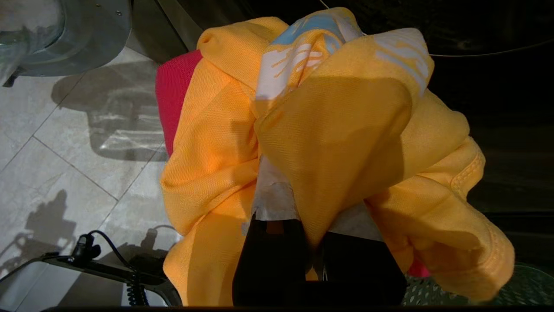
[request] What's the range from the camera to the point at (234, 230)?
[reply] Around 0.106 meters.
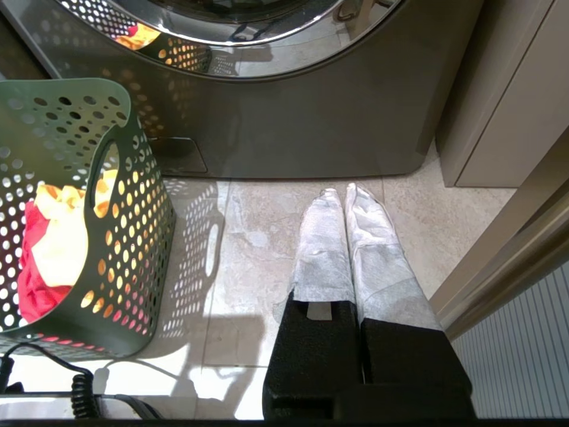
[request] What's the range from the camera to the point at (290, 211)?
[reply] Around 0.811 meters.
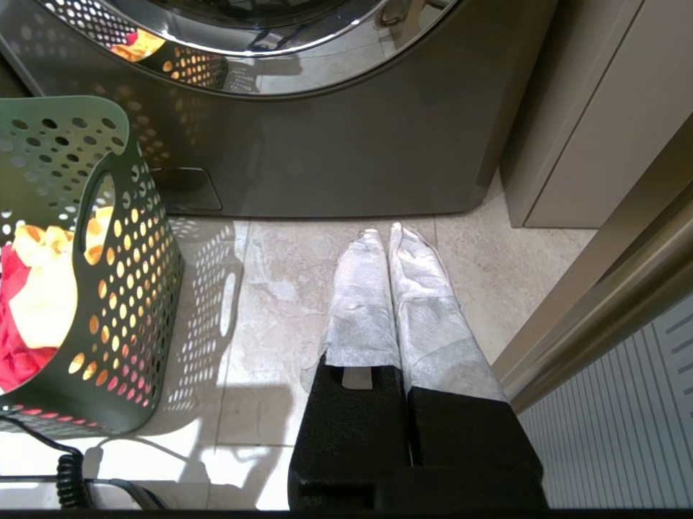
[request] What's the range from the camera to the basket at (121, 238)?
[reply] Around 0.544 meters.
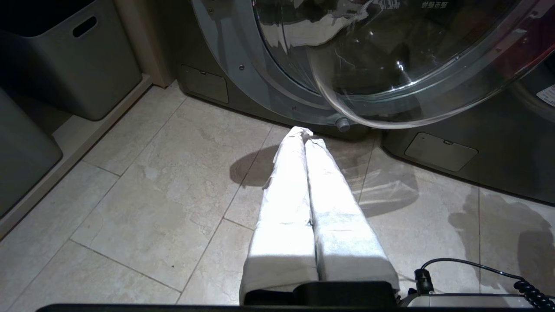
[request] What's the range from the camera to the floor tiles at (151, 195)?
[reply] Around 0.796 meters.
